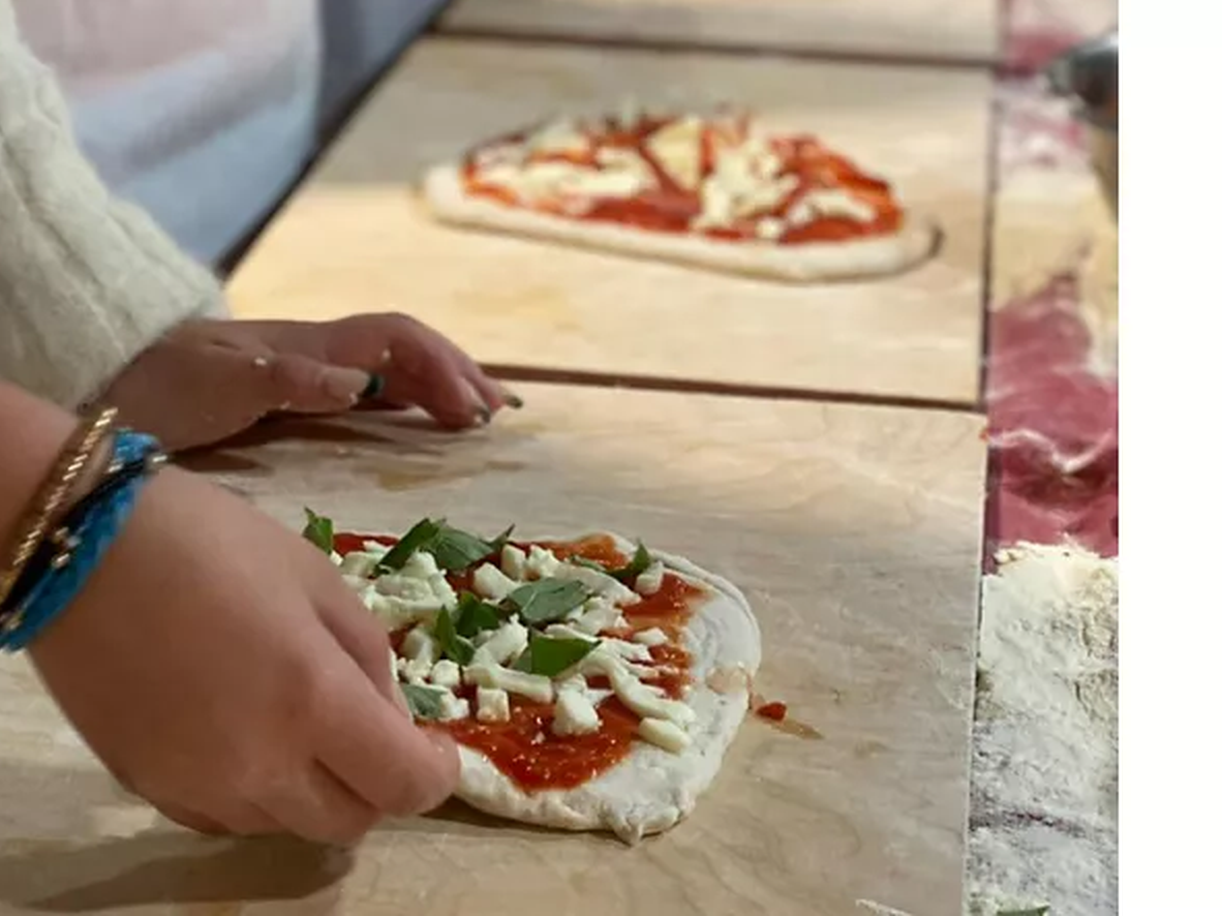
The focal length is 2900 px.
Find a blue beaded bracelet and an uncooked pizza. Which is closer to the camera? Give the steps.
Blue beaded bracelet: at (79, 546), depth ≈ 71.0 cm
Uncooked pizza: at (687, 195), depth ≈ 138.4 cm
Depths: 71.0 < 138.4
Closer to the camera: blue beaded bracelet
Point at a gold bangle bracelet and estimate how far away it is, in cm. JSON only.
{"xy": [40, 517], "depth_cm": 71.1}
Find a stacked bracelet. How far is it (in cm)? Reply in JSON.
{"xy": [65, 534], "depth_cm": 70.8}
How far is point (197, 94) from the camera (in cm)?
131.2
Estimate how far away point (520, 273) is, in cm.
130.0
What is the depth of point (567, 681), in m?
0.904
